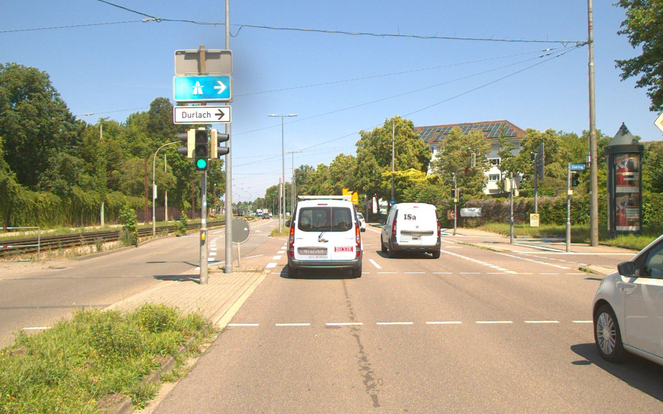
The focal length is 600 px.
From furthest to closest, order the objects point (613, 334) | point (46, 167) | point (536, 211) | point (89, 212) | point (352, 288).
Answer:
1. point (89, 212)
2. point (46, 167)
3. point (536, 211)
4. point (352, 288)
5. point (613, 334)

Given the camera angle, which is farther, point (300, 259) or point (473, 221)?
point (473, 221)

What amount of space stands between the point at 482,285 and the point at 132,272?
901 cm

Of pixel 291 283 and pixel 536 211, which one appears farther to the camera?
pixel 536 211

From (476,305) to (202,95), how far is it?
22.5 ft

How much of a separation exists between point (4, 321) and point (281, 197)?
100ft

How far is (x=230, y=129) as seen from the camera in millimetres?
14772

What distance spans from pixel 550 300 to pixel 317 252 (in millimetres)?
5114

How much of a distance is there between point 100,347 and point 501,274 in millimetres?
10969

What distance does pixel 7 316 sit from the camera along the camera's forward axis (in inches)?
363

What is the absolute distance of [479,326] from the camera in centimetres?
788

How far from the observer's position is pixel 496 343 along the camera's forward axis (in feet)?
22.7

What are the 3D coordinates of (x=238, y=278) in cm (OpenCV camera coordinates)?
(-210, 152, 1349)

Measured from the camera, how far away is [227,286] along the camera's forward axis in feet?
39.5

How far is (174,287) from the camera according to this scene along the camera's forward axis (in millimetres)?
11894

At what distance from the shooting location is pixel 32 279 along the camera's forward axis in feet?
47.9

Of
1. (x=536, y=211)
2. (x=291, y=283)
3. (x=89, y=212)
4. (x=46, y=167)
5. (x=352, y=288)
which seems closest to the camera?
(x=352, y=288)

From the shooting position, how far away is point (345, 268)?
13.2 metres

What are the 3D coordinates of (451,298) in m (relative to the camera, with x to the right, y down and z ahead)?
(2.13, 1.54, 10.63)

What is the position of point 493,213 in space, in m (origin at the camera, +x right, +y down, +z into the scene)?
(13.08, 0.50, 48.15)

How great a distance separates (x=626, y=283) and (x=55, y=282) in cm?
1208

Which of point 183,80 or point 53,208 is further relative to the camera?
point 53,208

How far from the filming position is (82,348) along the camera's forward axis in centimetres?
575
